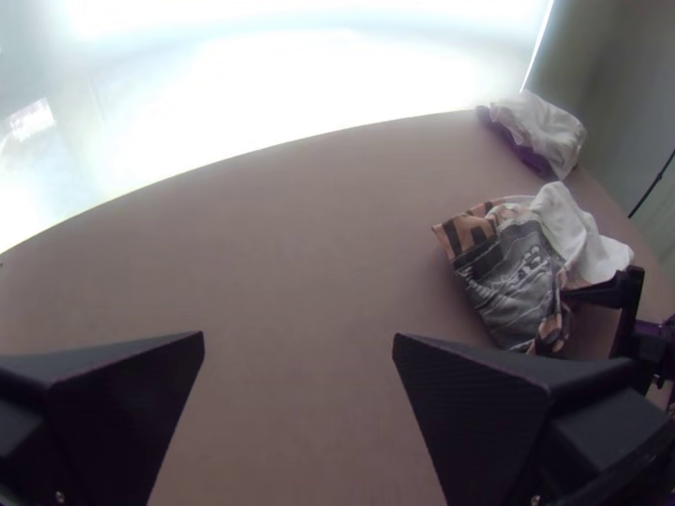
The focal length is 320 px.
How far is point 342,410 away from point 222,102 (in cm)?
51.5

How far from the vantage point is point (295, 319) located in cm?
31.1

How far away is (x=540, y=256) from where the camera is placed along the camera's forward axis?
33.0 centimetres

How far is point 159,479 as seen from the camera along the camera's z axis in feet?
0.643

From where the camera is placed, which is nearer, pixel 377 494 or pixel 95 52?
pixel 377 494

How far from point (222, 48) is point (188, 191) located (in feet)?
0.837

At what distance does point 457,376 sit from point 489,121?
694 mm

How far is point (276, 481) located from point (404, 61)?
78.3cm

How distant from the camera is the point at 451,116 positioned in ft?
2.061

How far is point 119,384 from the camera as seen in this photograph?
0.053 meters

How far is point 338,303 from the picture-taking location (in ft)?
1.082

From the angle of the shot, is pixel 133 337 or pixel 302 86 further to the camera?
pixel 302 86

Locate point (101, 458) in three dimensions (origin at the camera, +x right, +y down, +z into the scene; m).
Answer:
(-0.047, 0.043, 0.043)

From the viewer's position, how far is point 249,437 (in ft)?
0.779

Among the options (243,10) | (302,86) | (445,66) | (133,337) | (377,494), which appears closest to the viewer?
(377,494)

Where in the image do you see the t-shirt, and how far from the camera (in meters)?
(517, 276), 0.323 meters

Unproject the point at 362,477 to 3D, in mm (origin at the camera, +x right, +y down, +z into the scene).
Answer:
(27, 192, 230)

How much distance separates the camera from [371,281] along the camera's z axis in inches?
13.80
